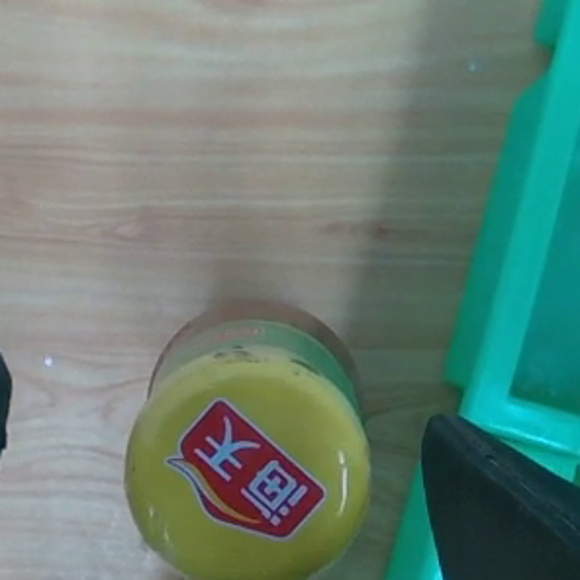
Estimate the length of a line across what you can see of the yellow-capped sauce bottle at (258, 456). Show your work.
Real size ≈ 3.2 cm
Edges: (126, 456), (369, 456)
Size in the image = 369 − 126 = 243 px
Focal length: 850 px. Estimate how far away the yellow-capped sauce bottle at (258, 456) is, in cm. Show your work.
Depth = focal length × real size / size in the image = 850 × 3.2 / 243 = 11.2 cm
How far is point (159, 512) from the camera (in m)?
0.113
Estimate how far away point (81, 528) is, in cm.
30.3
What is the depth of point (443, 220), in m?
0.297
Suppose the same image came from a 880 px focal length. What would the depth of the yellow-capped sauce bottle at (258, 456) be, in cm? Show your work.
Depth = focal length × real size / size in the image = 880 × 3.2 / 243 = 11.6 cm
